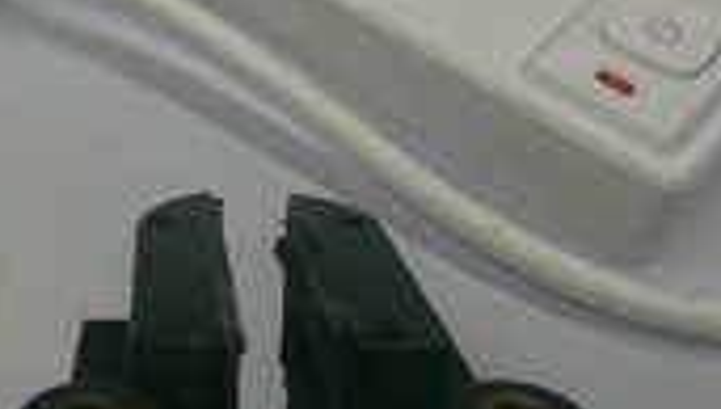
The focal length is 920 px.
How far is the power button at x=655, y=35 from where the picture was taken in inches? The camera is 6.7 in from the power button at x=655, y=35.
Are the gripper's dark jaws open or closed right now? The jaws are open slightly, with a gap between them.
Compute the depth of point x=457, y=162 in camera coordinates. Answer in inches. Maybe 7.2 in.
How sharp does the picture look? The picture is rather soft and a little blurry.
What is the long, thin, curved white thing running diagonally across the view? A white cable
Could you estimate how far point x=541, y=40 is from the camera in inches? Looks like 6.8 in.
Along the viewing direction, how far away is point x=90, y=56 in inches? The camera is 8.0 in from point x=90, y=56.
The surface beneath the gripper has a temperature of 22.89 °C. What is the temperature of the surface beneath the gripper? The surface is at 22.89 °C.
